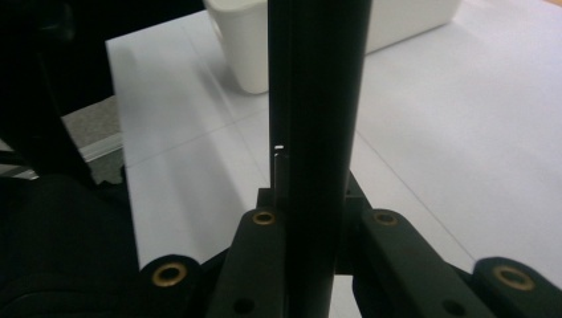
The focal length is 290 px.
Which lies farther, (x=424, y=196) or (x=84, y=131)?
(x=84, y=131)

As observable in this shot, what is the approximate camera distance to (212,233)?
0.21 meters

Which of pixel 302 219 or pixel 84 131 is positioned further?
pixel 84 131

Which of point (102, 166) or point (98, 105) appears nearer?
point (102, 166)

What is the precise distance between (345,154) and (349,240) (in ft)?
0.10

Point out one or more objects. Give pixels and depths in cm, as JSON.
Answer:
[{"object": "case", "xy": [318, 133], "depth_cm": 5.6}]

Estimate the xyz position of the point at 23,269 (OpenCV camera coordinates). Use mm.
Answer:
(-184, 80, 205)

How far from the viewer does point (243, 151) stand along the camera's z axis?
0.26 metres

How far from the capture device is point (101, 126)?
135.2 cm

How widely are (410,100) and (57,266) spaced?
12.67 inches

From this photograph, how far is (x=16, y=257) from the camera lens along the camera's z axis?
0.21 m

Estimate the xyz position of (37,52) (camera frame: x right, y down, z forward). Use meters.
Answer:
(-0.267, -0.117, 0.314)

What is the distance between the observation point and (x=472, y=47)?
30.5 cm

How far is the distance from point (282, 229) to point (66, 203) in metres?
0.28

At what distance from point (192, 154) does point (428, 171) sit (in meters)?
0.20

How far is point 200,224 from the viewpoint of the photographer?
0.722 ft

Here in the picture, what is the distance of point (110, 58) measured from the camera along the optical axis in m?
0.38

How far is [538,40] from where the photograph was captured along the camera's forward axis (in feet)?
0.98
